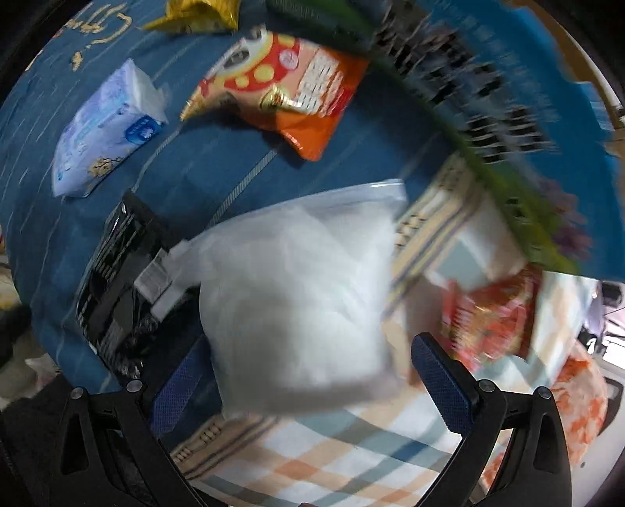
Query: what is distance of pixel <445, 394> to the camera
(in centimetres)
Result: Around 7.2 centimetres.
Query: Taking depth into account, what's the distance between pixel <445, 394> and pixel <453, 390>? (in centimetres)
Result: Around 0.7 centimetres.
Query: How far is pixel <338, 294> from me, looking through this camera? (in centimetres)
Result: Around 8.3 centimetres.
